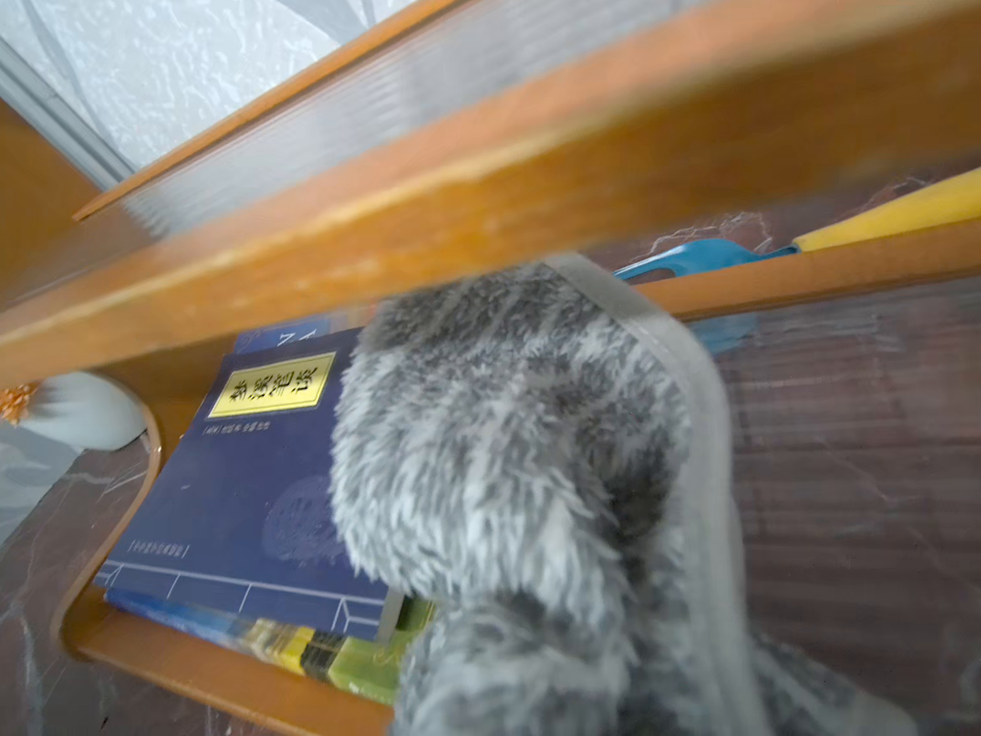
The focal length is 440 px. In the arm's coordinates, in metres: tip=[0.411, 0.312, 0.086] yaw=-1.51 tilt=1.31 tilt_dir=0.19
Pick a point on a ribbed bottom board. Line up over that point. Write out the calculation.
Ribbed bottom board: at (911, 471)
Where the gripper would land: (612, 679)
Offset right in the image ~ 0.107 m
Offset up in the image ~ 0.044 m
Image right, in the arm's axes = (cos(yaw), sin(yaw)) = (cos(-1.51), sin(-1.51)) = (0.061, -0.998)
Image up, in the arm's axes = (-sin(yaw), cos(yaw)) = (0.998, 0.061)
Move = offset right * image right + offset up * image up = 0.107 * (0.061, -0.998) + 0.044 * (0.998, 0.061) = (0.050, -0.104) m
Target = tip + move = (0.411, 0.312) + (0.050, -0.104) = (0.461, 0.208) m
Distance to move = sqrt(0.050**2 + (-0.104)**2) = 0.115 m
Lined up before moving (within 0.02 m)? 0.115 >= 0.02, so no
